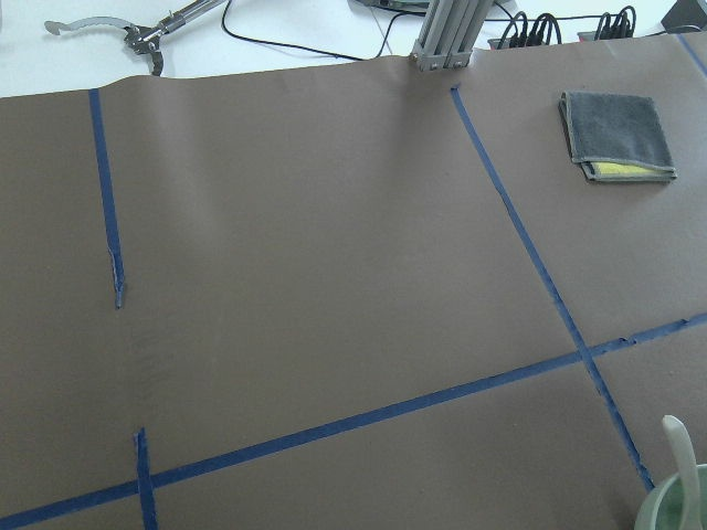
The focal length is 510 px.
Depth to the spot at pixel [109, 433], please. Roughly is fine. 0.39m
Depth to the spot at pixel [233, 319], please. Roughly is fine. 0.45m
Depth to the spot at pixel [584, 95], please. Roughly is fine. 0.64m
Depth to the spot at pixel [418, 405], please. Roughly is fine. 0.44m
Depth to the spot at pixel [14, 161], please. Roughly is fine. 0.48m
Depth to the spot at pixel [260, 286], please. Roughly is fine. 0.47m
